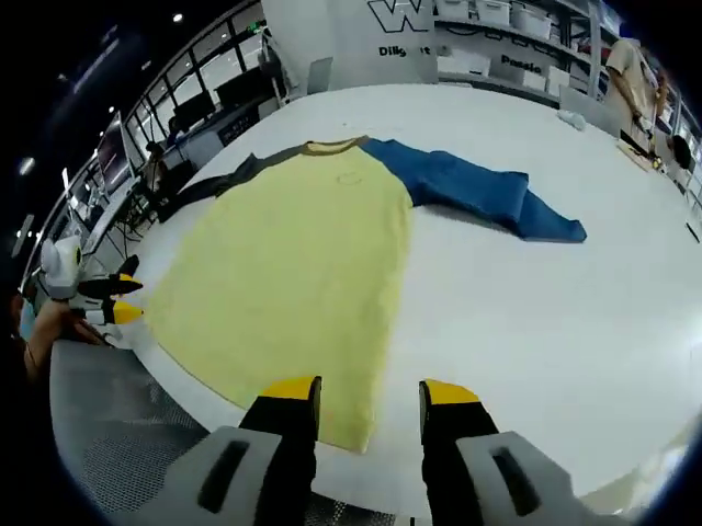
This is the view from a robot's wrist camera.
camera to the spot at (505, 441) distance pls 4.6 cm
When you look at this picture and think about how far things are from the camera, which would you say is nearer, the spot at (487, 419) or the spot at (429, 387)? the spot at (487, 419)
Check: the spot at (459, 380) nearer than 30 cm to camera? yes
camera to the spot at (467, 384) distance pls 13.0 cm
Along the viewing direction, how far away is the spot at (337, 448)? 12.2 cm
